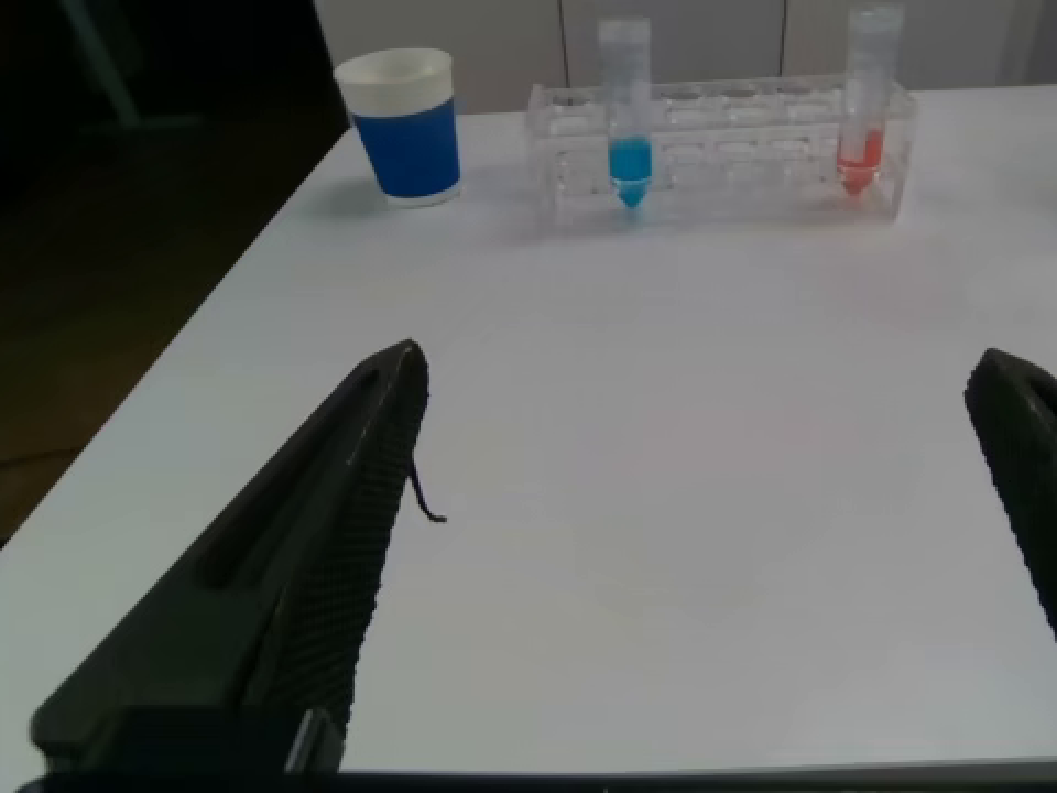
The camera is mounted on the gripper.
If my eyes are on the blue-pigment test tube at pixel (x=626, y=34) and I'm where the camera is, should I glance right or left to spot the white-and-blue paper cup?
left
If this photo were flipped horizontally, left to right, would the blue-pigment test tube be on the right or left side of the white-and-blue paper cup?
left
